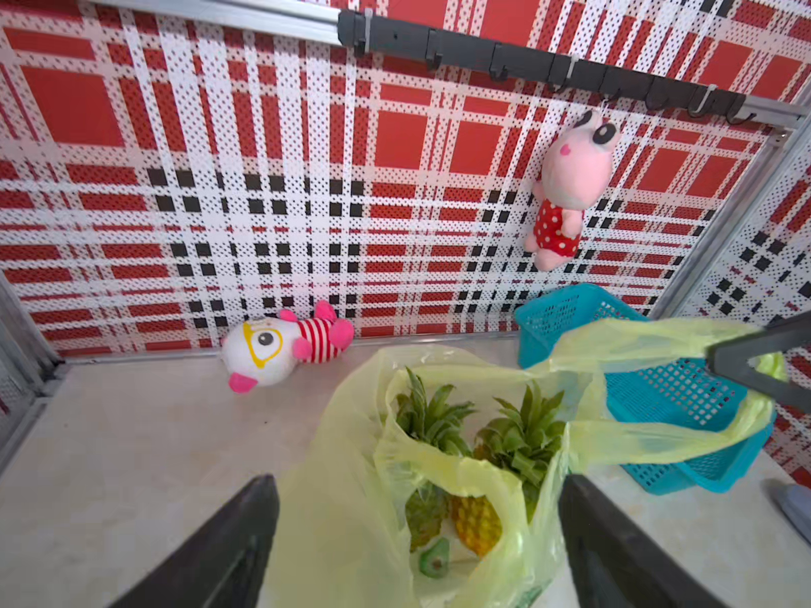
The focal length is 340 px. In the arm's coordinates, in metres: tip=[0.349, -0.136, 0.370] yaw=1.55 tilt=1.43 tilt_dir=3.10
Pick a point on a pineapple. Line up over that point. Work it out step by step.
Pineapple: pixel (474, 520)
Going straight down, the gripper lands: below the image
Error right in the image ≈ 0.110 m
Error up in the image ≈ 0.129 m
Image right, in the arm's axes = (cos(yaw), sin(yaw)) = (cos(1.55), sin(1.55)) = (0.021, 1.000)
Image up, in the arm's axes = (-sin(yaw), cos(yaw)) = (-1.000, 0.021)
Move = error right · image right + error up · image up = 0.110 · (0.021, 1.000) + 0.129 · (-1.000, 0.021) = (-0.127, 0.113) m
New position = tip + move = (0.349, -0.136) + (-0.127, 0.113) = (0.222, -0.023) m
Distance to move = √((-0.127)² + 0.113²) = 0.170 m
Already lined up (within 0.02 m)? 0.170 ≥ 0.02, so no
